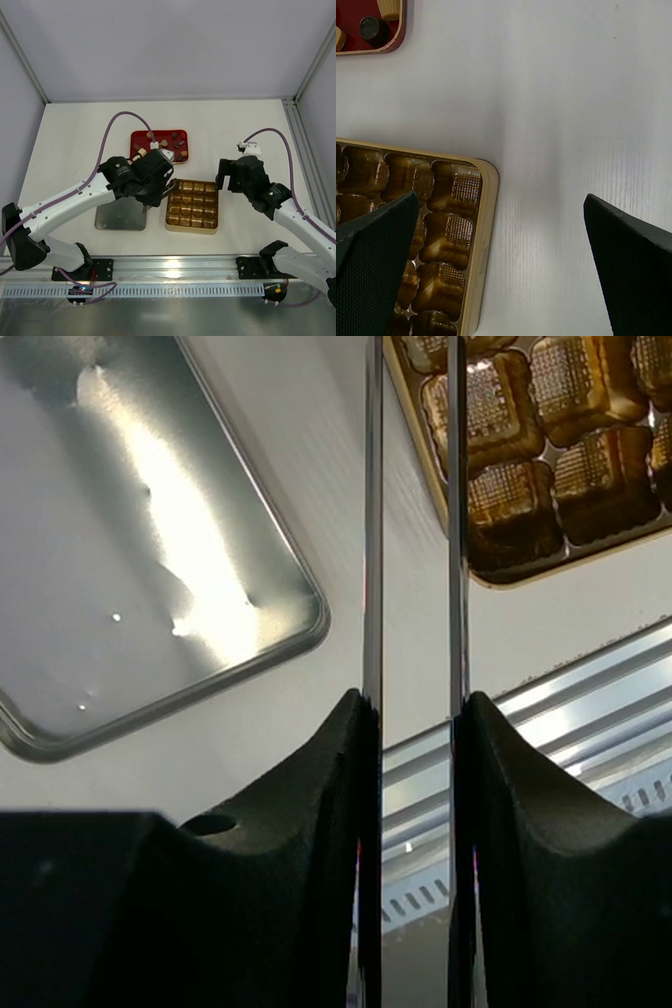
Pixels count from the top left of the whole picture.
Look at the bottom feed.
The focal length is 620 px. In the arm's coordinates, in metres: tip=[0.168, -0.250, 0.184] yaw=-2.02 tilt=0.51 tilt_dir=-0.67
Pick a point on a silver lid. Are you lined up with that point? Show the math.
Silver lid: at (19, 707)
Spot straight below the gripper: (378, 541)
Gap right in the image ~ -0.190 m
Gap up in the image ~ -0.085 m
Image right, in the arm's axes = (cos(yaw), sin(yaw)) = (cos(-2.02), sin(-2.02)) = (-0.434, -0.901)
Image up, in the arm's axes = (-sin(yaw), cos(yaw)) = (0.901, -0.434)
Move = gap right * image right + gap up * image up = -0.190 * (-0.434, -0.901) + (-0.085) * (0.901, -0.434) = (0.006, 0.208) m
Goal = tip + move = (0.168, -0.250) + (0.006, 0.208) = (0.174, -0.042) m
Distance to move = sqrt(0.006**2 + 0.208**2) = 0.208 m
Lined up (within 0.02 m)? 0.208 >= 0.02, so no
